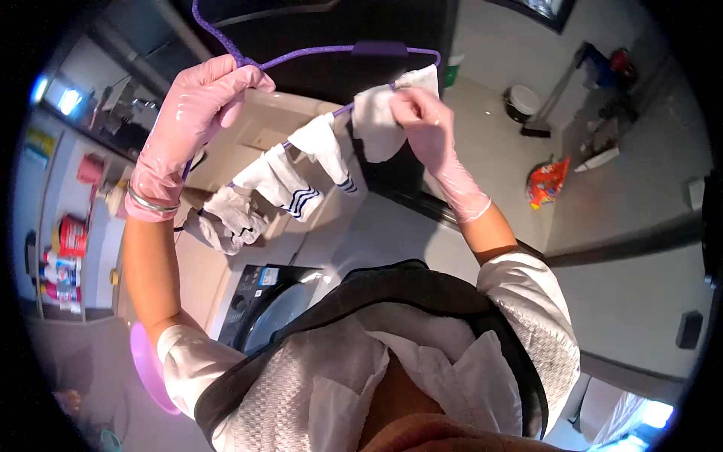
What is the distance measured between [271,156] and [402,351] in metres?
0.251

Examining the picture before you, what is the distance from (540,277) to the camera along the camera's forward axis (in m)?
0.224

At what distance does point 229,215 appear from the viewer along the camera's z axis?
0.283 metres

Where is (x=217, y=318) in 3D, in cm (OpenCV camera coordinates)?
(-42.3, 25.5, 51.1)

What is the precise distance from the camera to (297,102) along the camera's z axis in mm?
799

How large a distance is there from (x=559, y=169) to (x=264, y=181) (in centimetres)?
152.6

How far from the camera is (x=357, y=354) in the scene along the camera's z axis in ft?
0.680

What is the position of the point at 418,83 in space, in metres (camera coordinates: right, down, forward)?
(0.065, -0.190, 0.256)

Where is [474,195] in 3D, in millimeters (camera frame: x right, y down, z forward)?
(144, -45, 290)

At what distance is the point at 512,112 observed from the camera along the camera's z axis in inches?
58.31

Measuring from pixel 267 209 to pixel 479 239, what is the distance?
0.570 m

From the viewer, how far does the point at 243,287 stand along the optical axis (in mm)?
636

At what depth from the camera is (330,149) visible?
276 millimetres

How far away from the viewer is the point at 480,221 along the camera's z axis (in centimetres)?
30.6

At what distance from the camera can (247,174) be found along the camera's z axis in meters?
0.248
